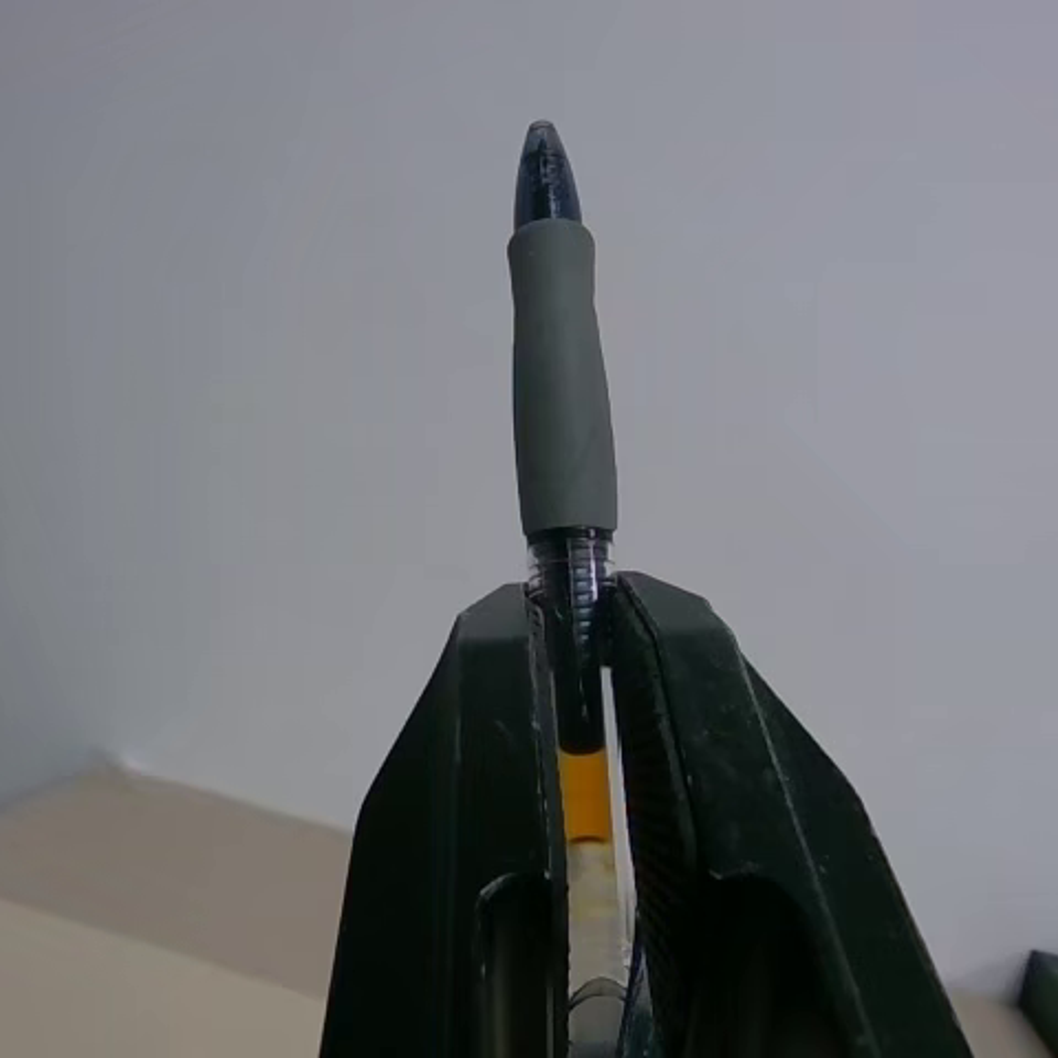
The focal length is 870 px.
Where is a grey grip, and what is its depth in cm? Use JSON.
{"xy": [565, 450], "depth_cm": 10.7}
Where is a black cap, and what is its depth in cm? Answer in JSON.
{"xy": [545, 192], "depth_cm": 12.0}
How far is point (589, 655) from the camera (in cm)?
9.9
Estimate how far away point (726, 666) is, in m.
0.075
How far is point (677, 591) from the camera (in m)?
0.093
